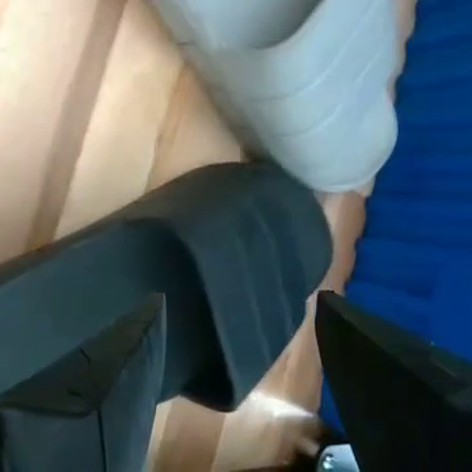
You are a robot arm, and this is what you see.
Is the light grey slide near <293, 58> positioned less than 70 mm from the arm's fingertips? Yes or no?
no
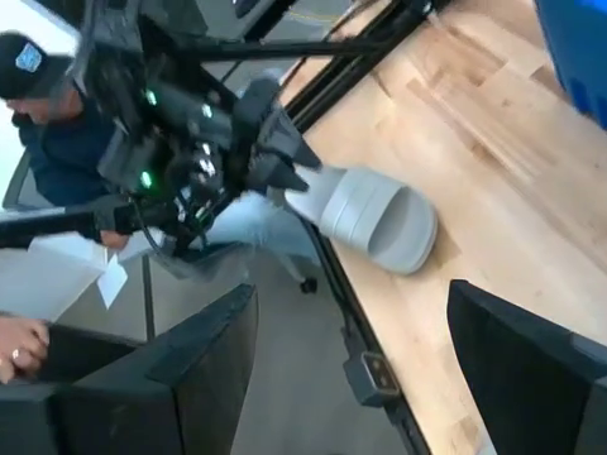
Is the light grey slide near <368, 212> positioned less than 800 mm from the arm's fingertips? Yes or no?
yes
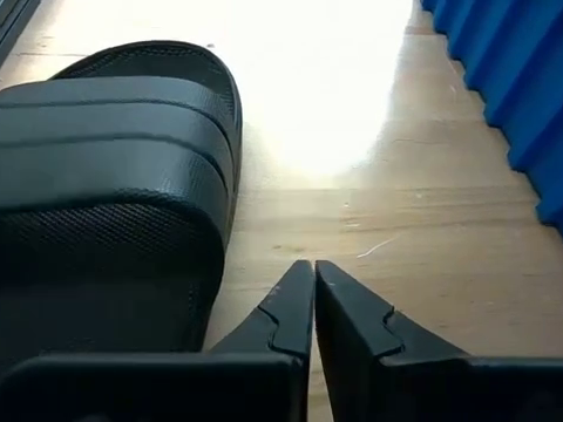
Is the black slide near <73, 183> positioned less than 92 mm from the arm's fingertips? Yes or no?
yes
